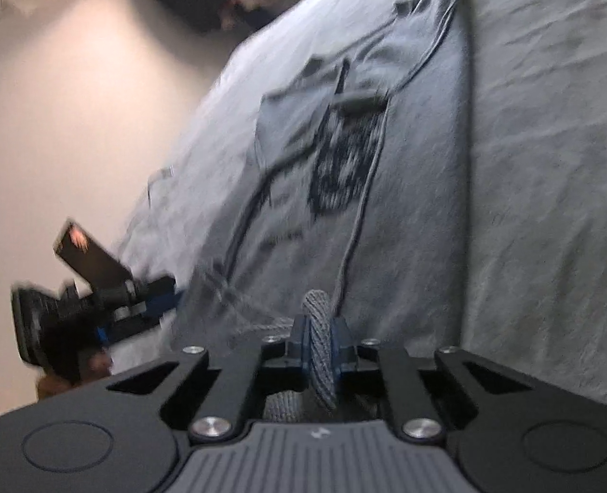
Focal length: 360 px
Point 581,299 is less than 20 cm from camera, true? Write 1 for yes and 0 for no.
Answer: 1
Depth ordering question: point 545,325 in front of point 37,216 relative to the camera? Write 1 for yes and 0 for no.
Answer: 1
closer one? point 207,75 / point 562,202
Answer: point 562,202
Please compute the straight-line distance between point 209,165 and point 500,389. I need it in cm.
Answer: 66.2 cm
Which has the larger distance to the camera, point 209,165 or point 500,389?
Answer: point 209,165
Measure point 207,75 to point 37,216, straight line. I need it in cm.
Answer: 142.8 cm
